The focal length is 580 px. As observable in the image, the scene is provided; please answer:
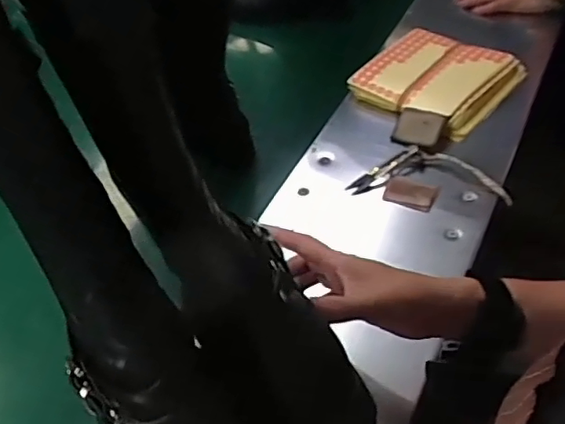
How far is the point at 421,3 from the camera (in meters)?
1.030

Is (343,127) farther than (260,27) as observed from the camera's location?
No

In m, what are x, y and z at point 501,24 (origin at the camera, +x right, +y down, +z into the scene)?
(0.370, -0.317, 0.984)

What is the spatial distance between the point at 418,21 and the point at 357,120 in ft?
0.980

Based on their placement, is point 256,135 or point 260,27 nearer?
point 256,135

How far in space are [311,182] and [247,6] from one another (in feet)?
1.531

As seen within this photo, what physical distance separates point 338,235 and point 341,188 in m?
0.080

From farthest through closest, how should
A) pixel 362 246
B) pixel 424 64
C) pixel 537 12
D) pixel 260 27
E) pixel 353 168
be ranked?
pixel 260 27 → pixel 537 12 → pixel 424 64 → pixel 353 168 → pixel 362 246

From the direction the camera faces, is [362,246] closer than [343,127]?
Yes

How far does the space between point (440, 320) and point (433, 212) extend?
0.821 ft

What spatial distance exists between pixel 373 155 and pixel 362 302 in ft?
1.262

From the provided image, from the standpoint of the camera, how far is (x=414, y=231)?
0.667 meters

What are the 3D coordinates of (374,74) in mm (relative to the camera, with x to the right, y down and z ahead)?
(133, -199, 841)

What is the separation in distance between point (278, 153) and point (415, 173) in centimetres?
20.9

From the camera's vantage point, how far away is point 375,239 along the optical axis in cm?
67.0

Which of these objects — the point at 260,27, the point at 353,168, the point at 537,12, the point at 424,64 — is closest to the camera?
the point at 353,168

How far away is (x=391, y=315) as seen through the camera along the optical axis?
435mm

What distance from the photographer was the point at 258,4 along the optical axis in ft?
3.482

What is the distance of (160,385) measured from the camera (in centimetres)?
26.5

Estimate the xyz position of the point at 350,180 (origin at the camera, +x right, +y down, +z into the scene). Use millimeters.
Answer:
(87, -40, 743)

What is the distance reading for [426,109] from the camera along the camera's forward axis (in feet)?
2.554

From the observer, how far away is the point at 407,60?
85.3cm

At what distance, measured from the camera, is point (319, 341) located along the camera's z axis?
344 millimetres
